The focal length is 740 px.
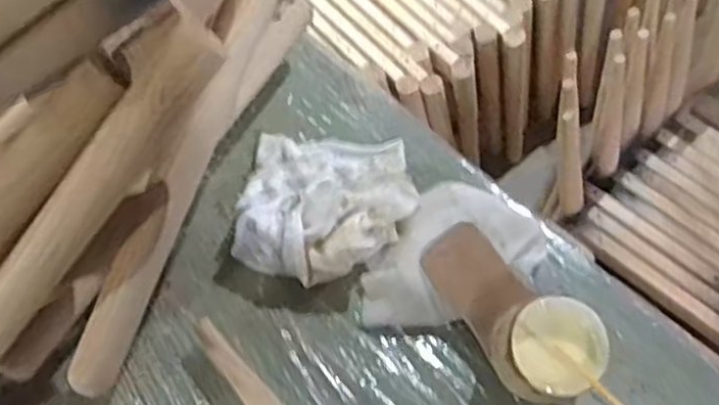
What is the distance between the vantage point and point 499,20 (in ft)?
4.379

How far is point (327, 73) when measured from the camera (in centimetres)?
76.7

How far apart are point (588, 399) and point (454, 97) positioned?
81.8 cm

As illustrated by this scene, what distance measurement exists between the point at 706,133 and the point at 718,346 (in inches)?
14.65

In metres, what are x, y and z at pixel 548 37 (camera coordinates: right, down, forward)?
(0.367, -0.317, 1.444)

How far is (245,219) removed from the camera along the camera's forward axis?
0.632m

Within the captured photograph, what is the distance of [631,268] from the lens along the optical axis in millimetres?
1136

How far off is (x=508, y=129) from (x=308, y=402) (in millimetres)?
1110

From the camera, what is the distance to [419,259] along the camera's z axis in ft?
2.044

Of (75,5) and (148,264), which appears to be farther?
(148,264)

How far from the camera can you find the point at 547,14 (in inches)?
54.75

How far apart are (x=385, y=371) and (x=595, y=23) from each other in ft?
3.639

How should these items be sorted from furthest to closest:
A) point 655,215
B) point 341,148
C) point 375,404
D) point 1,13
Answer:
1. point 655,215
2. point 341,148
3. point 375,404
4. point 1,13

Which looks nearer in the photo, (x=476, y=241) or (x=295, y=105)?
(x=476, y=241)

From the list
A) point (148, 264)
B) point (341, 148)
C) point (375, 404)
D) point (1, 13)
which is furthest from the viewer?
point (341, 148)

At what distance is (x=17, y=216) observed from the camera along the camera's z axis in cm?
50.8

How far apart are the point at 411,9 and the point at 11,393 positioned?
0.977 metres

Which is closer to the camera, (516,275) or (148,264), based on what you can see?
(148,264)

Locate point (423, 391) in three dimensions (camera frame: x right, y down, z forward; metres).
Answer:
(0.053, 0.155, 0.596)

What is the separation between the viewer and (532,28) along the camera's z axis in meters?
1.403

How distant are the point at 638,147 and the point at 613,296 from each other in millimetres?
704

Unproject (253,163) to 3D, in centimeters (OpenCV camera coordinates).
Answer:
(-9.9, -3.6, 69.7)

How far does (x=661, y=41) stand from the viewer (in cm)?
102.9
